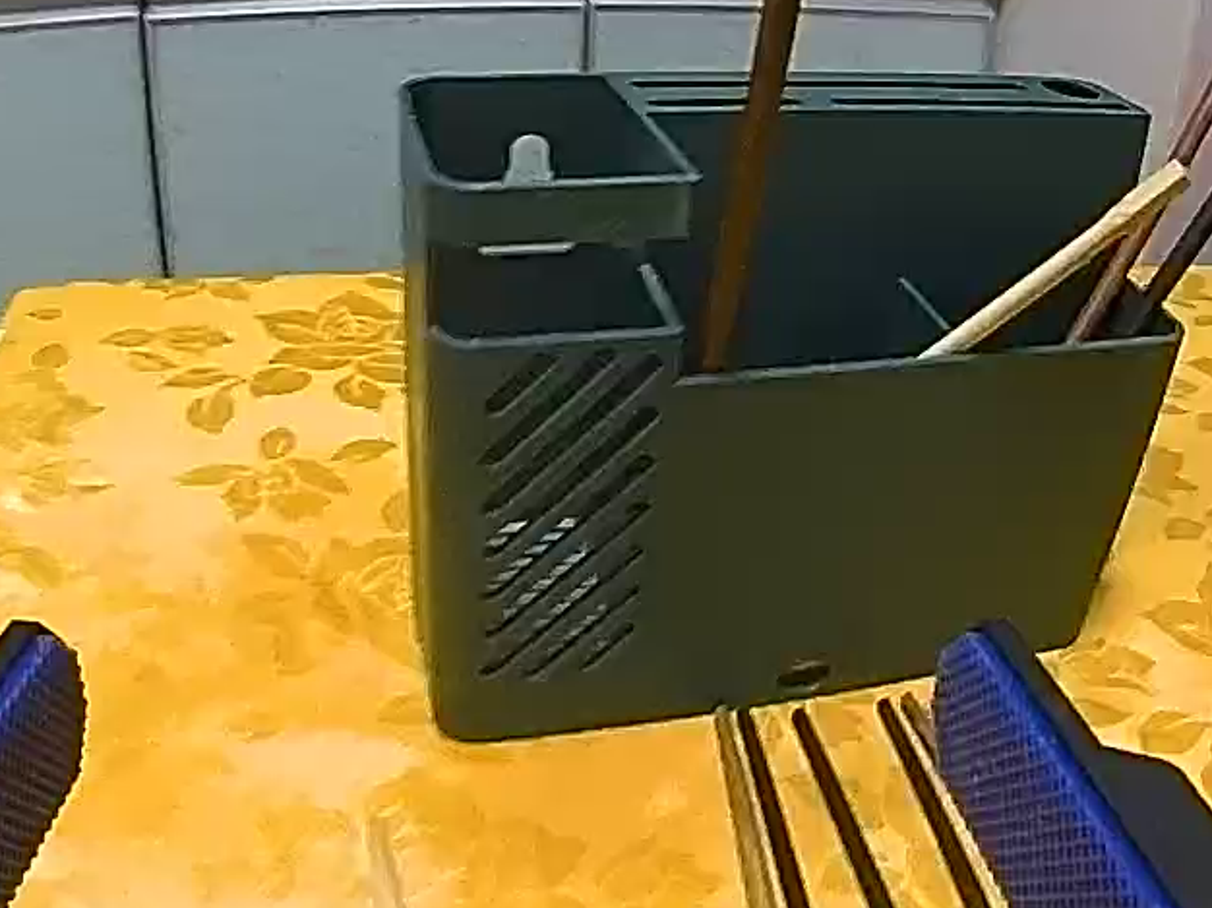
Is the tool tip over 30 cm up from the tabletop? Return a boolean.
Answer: false
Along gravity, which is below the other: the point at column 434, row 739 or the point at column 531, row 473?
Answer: the point at column 434, row 739
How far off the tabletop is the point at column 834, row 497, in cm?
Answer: 7.5 cm
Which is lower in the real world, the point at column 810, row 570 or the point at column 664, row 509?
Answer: the point at column 810, row 570
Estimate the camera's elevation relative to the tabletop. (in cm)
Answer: 24.9 cm
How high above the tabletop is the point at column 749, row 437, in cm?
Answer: 9.6 cm
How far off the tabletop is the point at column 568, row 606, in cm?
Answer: 4.8 cm
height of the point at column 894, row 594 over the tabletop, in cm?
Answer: 3.7 cm
